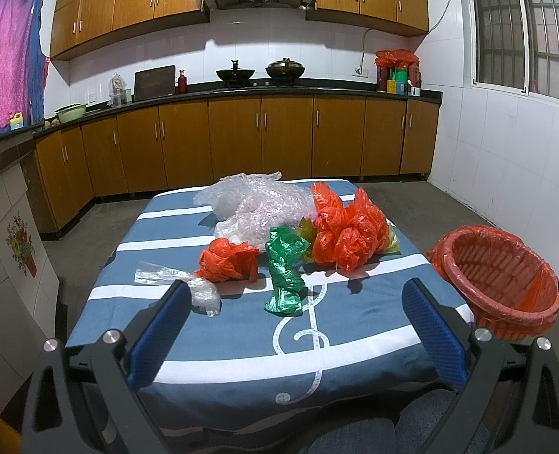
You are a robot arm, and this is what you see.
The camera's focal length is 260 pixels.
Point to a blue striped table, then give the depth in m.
<234, 339>, 0.3 m
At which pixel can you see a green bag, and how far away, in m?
<285, 269>, 0.3 m
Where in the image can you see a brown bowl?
can't see any brown bowl
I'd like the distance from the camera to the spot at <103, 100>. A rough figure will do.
around 1.9 m
